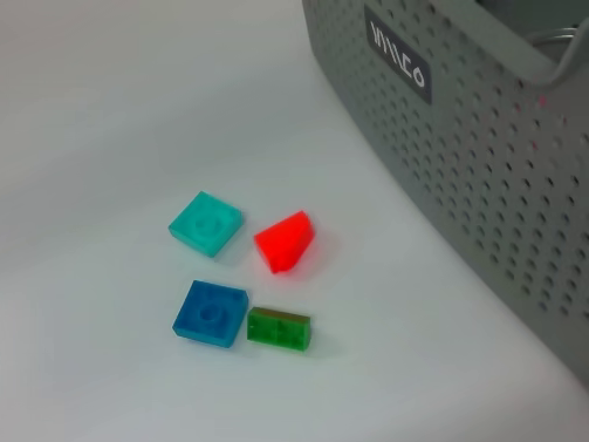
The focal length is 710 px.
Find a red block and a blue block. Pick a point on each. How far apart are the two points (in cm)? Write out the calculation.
Red block: at (282, 243), depth ≈ 38.5 cm
Blue block: at (212, 311), depth ≈ 37.8 cm
Difference in the image plane ≈ 5.3 cm
Depth difference = 38.5 - 37.8 = 0.7 cm
Total distance = √(difference in the image plane² + depth difference²) = √(5.3² + 0.7²) = 5.3 cm
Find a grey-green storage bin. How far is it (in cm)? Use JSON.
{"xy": [465, 93], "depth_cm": 27.4}
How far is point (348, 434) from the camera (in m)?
0.334
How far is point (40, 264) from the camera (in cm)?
44.0
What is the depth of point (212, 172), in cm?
44.6
